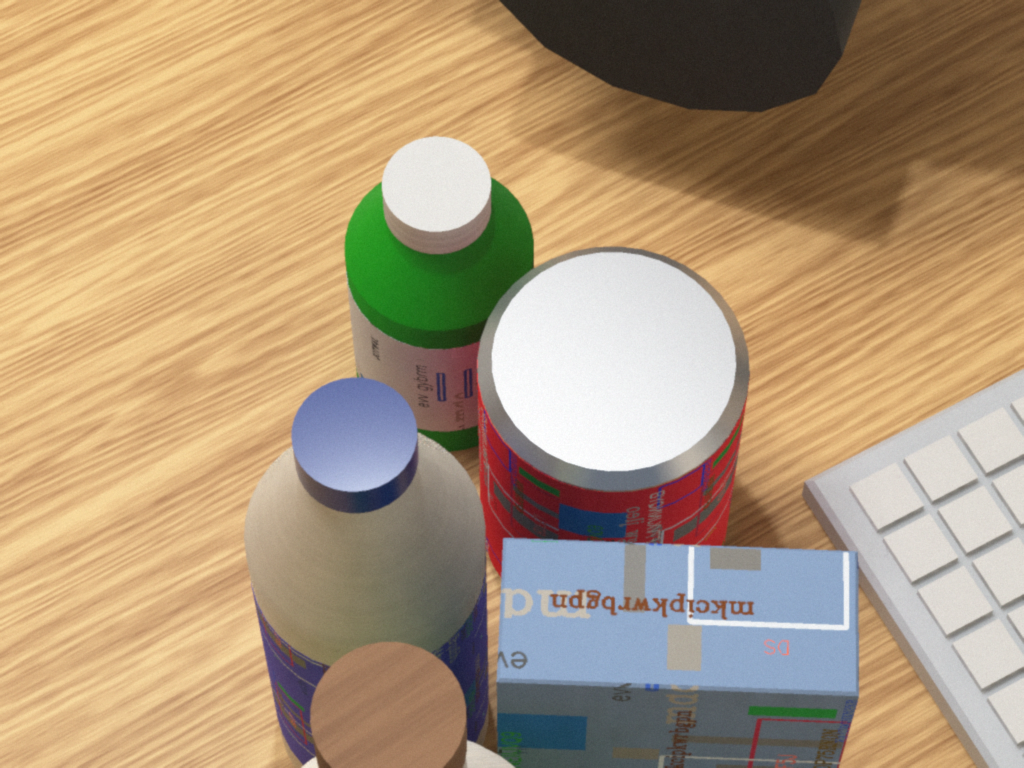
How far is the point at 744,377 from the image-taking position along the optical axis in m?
0.851

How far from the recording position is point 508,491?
87.2 cm

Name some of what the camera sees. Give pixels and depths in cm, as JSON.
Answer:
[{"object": "bottle", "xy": [432, 279], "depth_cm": 87.7}]

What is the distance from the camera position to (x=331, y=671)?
1.996ft

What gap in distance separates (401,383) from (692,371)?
0.109m

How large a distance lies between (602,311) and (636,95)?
0.573 feet

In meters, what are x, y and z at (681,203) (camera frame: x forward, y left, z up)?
(0.998, -0.054, 0.057)

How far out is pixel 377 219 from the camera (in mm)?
883

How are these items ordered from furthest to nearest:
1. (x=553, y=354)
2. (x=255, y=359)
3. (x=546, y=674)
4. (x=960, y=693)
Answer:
(x=255, y=359) > (x=960, y=693) > (x=553, y=354) > (x=546, y=674)

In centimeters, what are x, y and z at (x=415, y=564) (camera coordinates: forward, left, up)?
(77.8, 2.4, -4.5)

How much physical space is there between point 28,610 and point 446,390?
5.58 inches

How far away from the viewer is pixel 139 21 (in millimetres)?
1027

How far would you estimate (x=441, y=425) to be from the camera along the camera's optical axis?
94.3cm

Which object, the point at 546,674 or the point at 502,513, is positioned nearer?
the point at 546,674

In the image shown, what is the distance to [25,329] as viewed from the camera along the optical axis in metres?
0.978

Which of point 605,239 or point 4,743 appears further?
point 605,239

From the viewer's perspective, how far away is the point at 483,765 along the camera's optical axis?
695mm

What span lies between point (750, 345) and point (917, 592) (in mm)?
101
